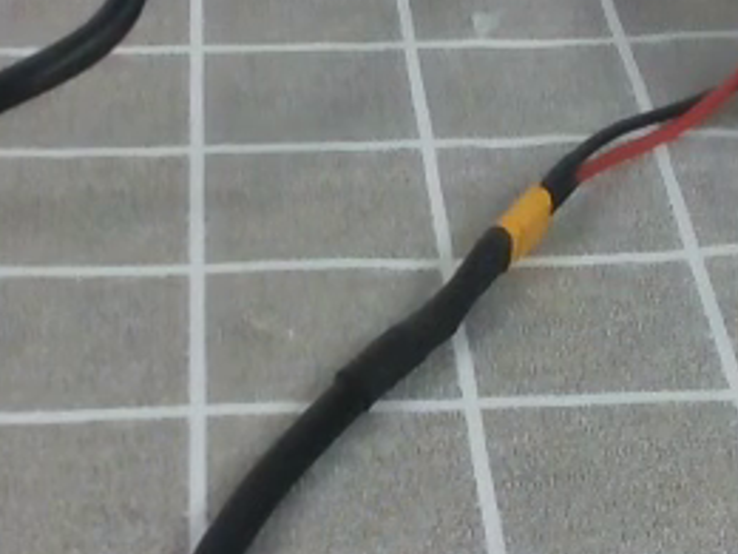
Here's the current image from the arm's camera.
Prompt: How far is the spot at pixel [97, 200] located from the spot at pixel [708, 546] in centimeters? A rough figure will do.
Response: 14 cm

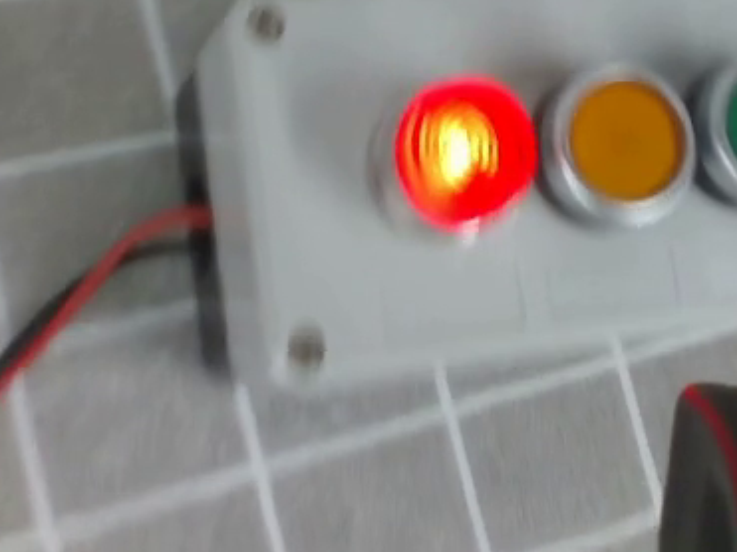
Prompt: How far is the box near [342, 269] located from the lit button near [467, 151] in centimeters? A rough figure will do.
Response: 3 cm

